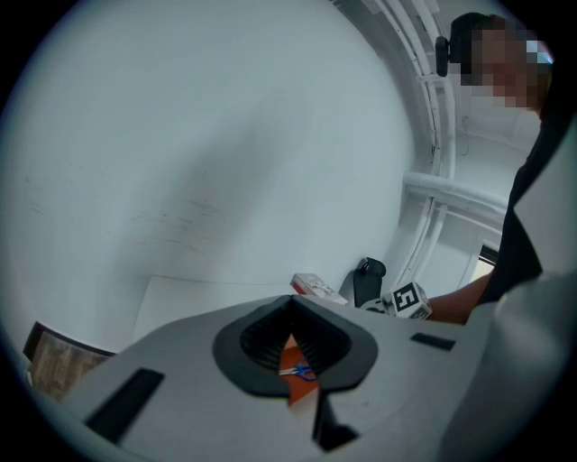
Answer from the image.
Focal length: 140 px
how much deeper in the frame is the spot at (366, 260) than the spot at (261, 185)
I need it in centimeters. Number only.
65.9
How far do you reckon the spot at (244, 220) is from the spot at (169, 250) (centimeters)? Number only.
29.0
Quick one: depth of the spot at (213, 309) (centimeters)? Number only.
39.1
I need to know which is nearer the camera, the spot at (197, 309) or the spot at (270, 136).
spot at (197, 309)
The spot at (169, 250) is less than 90 cm from camera, true?
yes
Report the depth value at the spot at (244, 220). I need it in centimeters. Number only.
48.8
Can you measure the spot at (213, 309) to the spot at (197, 309) (centimeters)? Number only.
5.2
